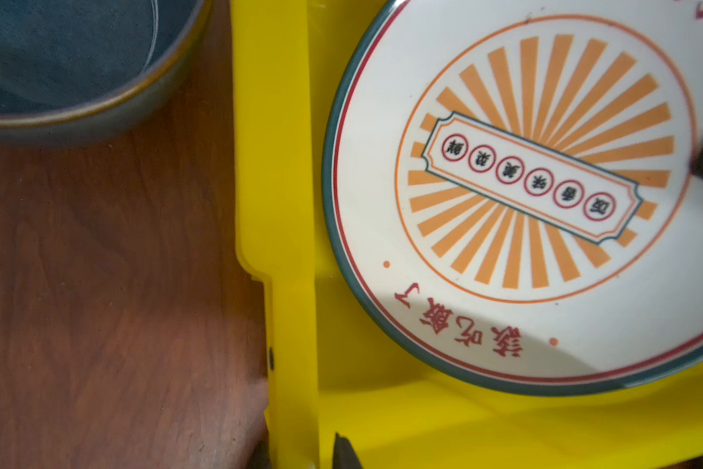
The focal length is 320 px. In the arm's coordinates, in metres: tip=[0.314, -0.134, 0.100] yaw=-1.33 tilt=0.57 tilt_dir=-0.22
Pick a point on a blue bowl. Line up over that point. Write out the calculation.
Blue bowl: pixel (39, 57)
Going straight down, the gripper lands at: (301, 456)
Gap right in the image ≈ -0.101 m
Gap up in the image ≈ 0.144 m
Image right, in the arm's axes = (cos(yaw), sin(yaw)) = (cos(-1.33), sin(-1.33)) = (0.238, -0.971)
Image up, in the arm's axes = (-sin(yaw), cos(yaw)) = (0.971, 0.238)
Move = gap right × image right + gap up × image up = -0.101 × (0.238, -0.971) + 0.144 × (0.971, 0.238) = (0.116, 0.132) m
New position = tip + move = (0.314, -0.134) + (0.116, 0.132) = (0.430, -0.002) m
Length of the move = √(0.116² + 0.132²) = 0.176 m
Lined up already (within 0.02 m)? 0.176 ≥ 0.02, so no
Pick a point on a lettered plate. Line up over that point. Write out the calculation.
Lettered plate: pixel (540, 254)
Going straight down, the gripper lands at: (301, 456)
Gap right in the image ≈ 0.125 m
Gap up in the image ≈ 0.059 m
Image right, in the arm's axes = (cos(yaw), sin(yaw)) = (cos(-1.33), sin(-1.33)) = (0.238, -0.971)
Image up, in the arm's axes = (-sin(yaw), cos(yaw)) = (0.971, 0.238)
Move = gap right × image right + gap up × image up = 0.125 × (0.238, -0.971) + 0.059 × (0.971, 0.238) = (0.087, -0.107) m
New position = tip + move = (0.314, -0.134) + (0.087, -0.107) = (0.401, -0.241) m
Length of the move = √(0.087² + (-0.107)²) = 0.138 m
Lined up already (within 0.02 m)? 0.138 ≥ 0.02, so no
